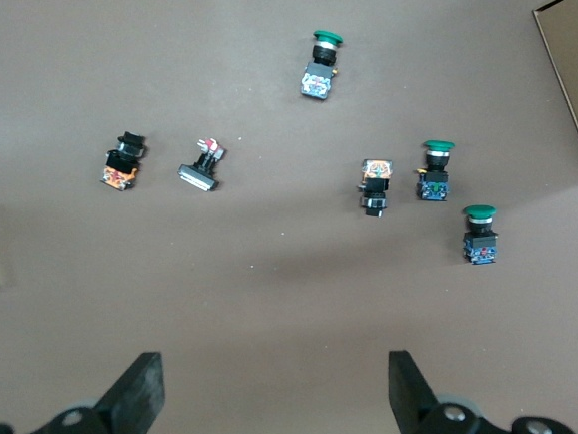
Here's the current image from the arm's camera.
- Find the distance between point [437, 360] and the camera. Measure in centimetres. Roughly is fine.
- Approx. 59cm.
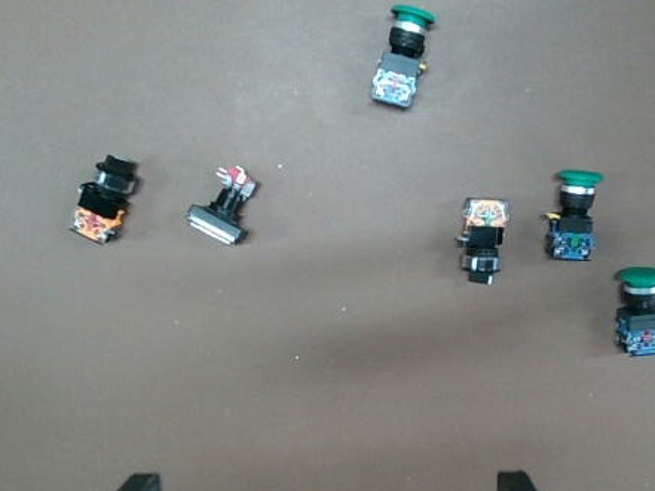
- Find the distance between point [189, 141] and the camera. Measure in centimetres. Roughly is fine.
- Approx. 54cm.
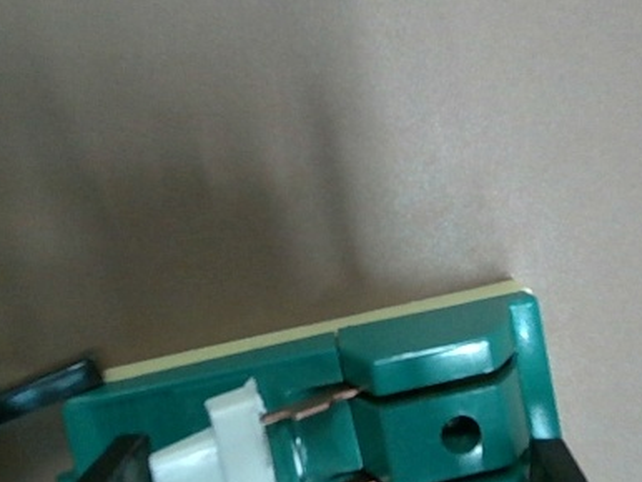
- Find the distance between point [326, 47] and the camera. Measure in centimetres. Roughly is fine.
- Approx. 18cm.
